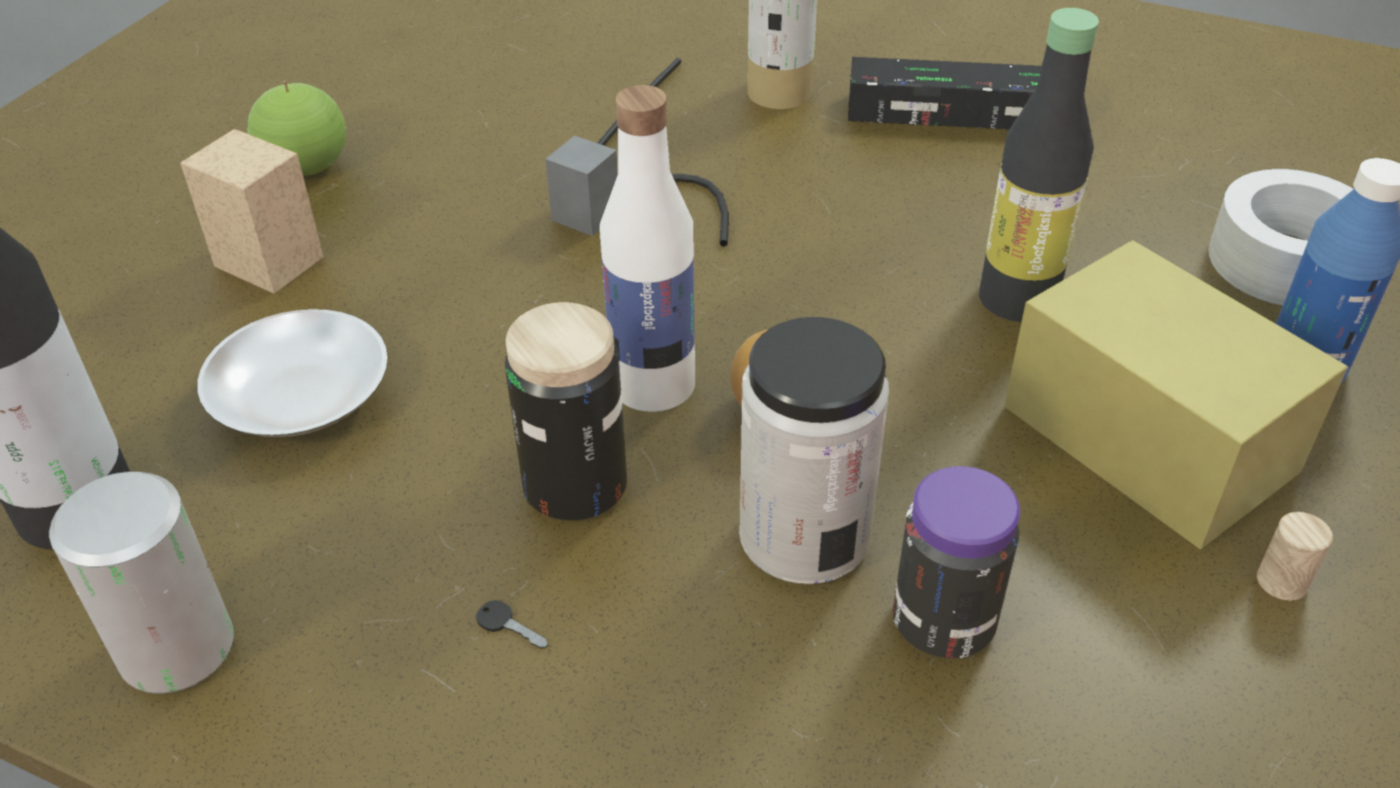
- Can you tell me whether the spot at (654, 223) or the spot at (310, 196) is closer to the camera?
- The spot at (654, 223)
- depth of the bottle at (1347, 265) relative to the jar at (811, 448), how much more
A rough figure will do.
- 14 centimeters
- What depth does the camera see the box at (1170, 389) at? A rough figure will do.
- 80 centimeters
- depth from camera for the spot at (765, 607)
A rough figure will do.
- 80 centimeters
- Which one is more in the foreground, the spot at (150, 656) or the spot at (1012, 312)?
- The spot at (150, 656)
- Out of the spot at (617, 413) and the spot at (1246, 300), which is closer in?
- The spot at (617, 413)
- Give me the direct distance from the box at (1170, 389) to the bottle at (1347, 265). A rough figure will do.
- 18 centimeters
